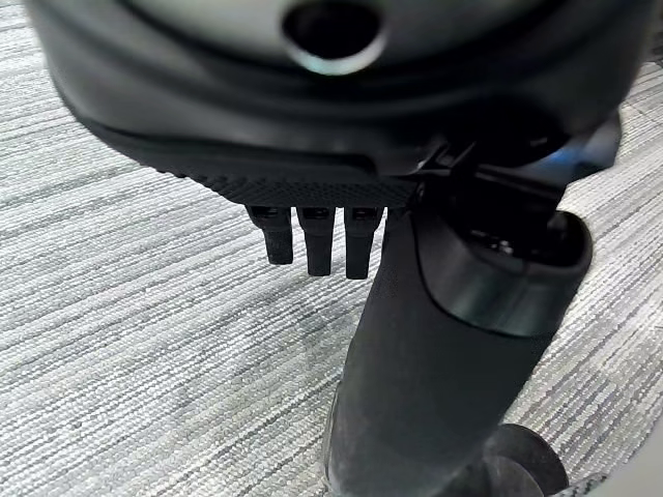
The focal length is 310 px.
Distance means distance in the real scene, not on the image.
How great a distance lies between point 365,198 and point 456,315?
0.036m

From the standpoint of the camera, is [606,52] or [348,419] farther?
[348,419]

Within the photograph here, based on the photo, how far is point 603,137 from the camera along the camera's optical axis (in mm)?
52

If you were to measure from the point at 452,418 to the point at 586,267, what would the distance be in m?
0.045

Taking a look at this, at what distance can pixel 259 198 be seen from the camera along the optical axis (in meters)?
0.084

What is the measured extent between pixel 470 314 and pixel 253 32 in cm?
5.8

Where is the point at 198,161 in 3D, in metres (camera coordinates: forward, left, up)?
(0.061, 0.029, 0.019)

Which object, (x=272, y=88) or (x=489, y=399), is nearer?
(x=272, y=88)

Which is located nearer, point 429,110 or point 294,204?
point 429,110

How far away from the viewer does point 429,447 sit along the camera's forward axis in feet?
0.271

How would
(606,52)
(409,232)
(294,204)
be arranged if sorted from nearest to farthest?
(606,52), (409,232), (294,204)

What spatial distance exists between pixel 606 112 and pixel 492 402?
0.199 feet

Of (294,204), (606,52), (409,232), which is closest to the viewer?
(606,52)

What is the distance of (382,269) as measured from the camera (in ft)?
0.255

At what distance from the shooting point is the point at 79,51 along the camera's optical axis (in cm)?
4.6

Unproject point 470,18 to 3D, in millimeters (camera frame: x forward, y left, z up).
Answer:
(41, -17, 32)

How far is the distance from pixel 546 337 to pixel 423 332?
0.023 metres

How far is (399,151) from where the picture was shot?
0.189ft

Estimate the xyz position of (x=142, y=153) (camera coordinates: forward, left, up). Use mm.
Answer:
(60, 39, 21)

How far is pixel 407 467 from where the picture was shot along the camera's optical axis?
0.090 meters

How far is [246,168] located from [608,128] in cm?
6.5

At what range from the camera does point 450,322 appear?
6.2 centimetres

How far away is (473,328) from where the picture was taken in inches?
2.37
